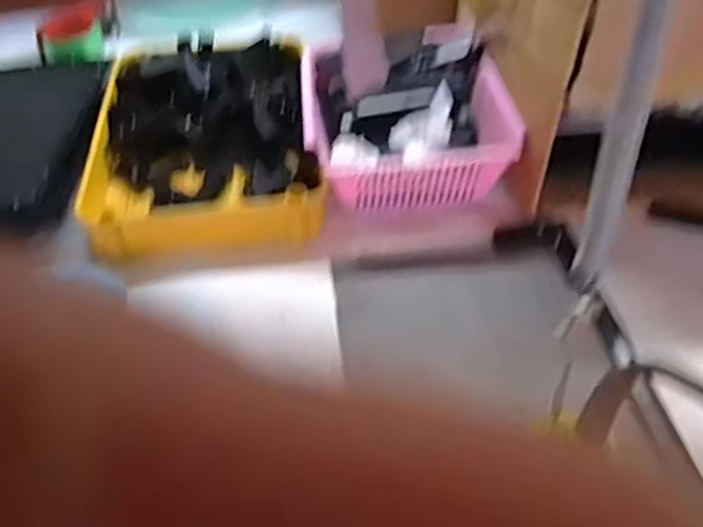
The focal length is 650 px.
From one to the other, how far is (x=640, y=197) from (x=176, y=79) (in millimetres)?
562

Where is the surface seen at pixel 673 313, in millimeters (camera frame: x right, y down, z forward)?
(290, 43, 656)

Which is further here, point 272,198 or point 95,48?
point 95,48

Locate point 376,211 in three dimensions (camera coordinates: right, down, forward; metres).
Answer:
(0.023, -0.056, 0.690)

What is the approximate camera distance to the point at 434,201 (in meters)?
0.683

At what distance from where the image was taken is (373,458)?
0.591 metres

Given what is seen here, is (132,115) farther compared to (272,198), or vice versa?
(132,115)

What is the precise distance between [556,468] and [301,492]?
0.208m

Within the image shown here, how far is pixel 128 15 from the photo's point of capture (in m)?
1.218

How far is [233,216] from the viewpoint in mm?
677

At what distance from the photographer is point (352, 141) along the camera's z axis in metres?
0.727

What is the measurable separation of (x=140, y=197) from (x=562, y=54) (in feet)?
1.550

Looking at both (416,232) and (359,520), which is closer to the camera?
(359,520)

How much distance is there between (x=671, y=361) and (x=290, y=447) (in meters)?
0.345

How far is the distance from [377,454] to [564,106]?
1.167 ft

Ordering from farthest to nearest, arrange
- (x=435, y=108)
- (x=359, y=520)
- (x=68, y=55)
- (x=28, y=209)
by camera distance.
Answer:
(x=68, y=55)
(x=435, y=108)
(x=28, y=209)
(x=359, y=520)

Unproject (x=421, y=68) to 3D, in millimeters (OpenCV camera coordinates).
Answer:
(83, -243, 814)

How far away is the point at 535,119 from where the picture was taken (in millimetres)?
657

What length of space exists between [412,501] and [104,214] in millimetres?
406

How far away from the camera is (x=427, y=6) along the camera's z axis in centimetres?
91.0

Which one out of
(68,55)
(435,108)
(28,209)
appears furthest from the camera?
(68,55)

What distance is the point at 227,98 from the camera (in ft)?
2.719

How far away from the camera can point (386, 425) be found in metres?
0.598
